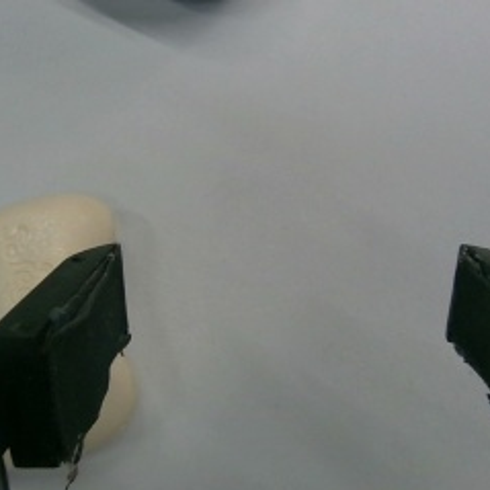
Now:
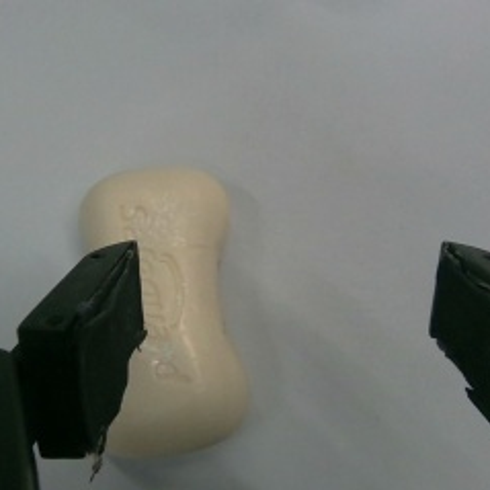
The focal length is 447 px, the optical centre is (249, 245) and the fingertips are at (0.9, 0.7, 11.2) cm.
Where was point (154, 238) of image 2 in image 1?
[35, 251]
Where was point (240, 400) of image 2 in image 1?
[127, 403]
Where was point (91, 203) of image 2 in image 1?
out of view
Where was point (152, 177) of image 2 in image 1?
[37, 201]
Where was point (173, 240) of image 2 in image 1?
[52, 250]
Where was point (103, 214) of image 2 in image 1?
out of view
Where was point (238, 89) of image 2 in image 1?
[130, 131]
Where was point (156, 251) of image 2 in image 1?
[36, 261]
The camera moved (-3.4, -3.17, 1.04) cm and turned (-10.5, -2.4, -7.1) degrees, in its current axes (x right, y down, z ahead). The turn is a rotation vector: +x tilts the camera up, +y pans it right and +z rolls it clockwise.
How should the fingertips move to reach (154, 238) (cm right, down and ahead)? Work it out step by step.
Match in image 1: (35, 251)
Lens distortion: small
With the camera's turn undone = (35, 251) rotated by (10.5, 2.4, 7.1) degrees = (60, 144)
Shift in x = 60 - 154 = -94 px
Pixels from centre = 60 - 249 = -189 px
Depth = (focal length * move right - pixels from centre * move ahead) / shift = (447 * (-3.4) - (-189) * 1.04) / (-94) = (-1519.8 - (-196.56)) / (-94) = -1323.24 / (-94) = 14.1 cm
Right of the camera = (x - centre x) * depth / focal length = (154 - 249) * 14.1 / 447 = -3.0 cm
Down from the camera = (y - centre y) * depth / focal length = (238 - 245) * 14.1 / 447 = -0.2 cm
From the fingertips = (right, down, depth) - fingertips = (-3.0, -0.2, 14.1) - (0.9, 0.7, 11.2) = (-3.9, -0.9, 2.9) cm
Would the fingertips close on that exact spot? no
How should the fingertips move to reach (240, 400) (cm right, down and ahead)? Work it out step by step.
Match in image 1: (127, 403)
Lens distortion: small
With the camera's turn undone = (127, 403) rotated by (10.5, 2.4, 7.1) degrees = (139, 301)
Shift in x = 139 - 240 = -101 px
Pixels from centre = 139 - 249 = -110 px
Depth = (focal length * move right - pixels from centre * move ahead) / shift = (447 * (-3.4) - (-110) * 1.04) / (-101) = (-1519.8 - (-114.4)) / (-101) = -1405.4 / (-101) = 13.9 cm
Right of the camera = (x - centre x) * depth / focal length = (240 - 249) * 13.9 / 447 = -0.3 cm
Down from the camera = (y - centre y) * depth / focal length = (400 - 245) * 13.9 / 447 = 4.8 cm
From the fingertips = (right, down, depth) - fingertips = (-0.3, 4.8, 13.9) - (0.9, 0.7, 11.2) = (-1.2, 4.1, 2.7) cm
Would the fingertips close on that exact spot? no
